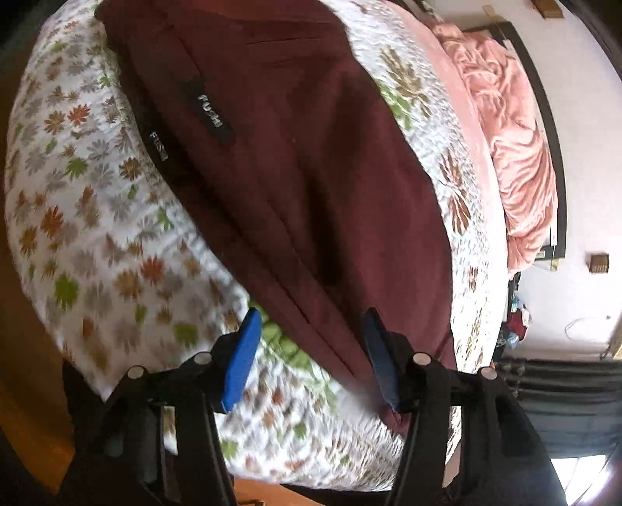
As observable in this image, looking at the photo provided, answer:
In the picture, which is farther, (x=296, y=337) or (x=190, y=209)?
(x=296, y=337)

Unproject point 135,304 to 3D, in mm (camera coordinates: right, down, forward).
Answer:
(-78, 21, 82)

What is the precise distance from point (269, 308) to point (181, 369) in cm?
6.5

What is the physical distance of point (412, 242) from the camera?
0.645 feet

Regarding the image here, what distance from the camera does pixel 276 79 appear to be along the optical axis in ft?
0.376

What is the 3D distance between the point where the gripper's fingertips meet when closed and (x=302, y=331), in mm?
14

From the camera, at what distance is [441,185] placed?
0.303 meters

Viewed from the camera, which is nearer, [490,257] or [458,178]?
[458,178]

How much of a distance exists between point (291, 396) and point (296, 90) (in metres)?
0.197

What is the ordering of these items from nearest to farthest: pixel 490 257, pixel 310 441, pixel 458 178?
pixel 310 441 → pixel 458 178 → pixel 490 257

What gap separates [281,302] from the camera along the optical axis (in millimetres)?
128

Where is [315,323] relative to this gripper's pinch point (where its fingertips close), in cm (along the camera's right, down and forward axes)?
(0.2, 0.6, 1.0)

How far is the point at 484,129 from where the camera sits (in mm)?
795

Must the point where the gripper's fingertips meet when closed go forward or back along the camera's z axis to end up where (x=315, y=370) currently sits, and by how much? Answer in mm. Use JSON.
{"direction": "forward", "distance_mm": 22}

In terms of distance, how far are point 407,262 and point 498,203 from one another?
1.117 meters

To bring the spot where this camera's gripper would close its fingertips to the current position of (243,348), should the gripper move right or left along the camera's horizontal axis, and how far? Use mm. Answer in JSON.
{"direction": "left", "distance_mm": 27}

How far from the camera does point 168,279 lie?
0.314 feet

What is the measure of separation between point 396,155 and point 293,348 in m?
0.169

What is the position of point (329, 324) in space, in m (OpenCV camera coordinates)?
(0.010, 0.043, 0.147)

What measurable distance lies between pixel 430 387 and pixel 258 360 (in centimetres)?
9.5

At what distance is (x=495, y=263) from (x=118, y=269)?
99.4cm

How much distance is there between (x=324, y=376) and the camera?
158 mm

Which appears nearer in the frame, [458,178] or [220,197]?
[220,197]

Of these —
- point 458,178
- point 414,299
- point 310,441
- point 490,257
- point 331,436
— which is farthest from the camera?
point 490,257

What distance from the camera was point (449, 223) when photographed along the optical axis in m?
0.319

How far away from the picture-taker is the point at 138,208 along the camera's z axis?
0.284ft

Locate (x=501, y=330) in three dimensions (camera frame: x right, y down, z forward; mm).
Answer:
(1936, 764, 1800)
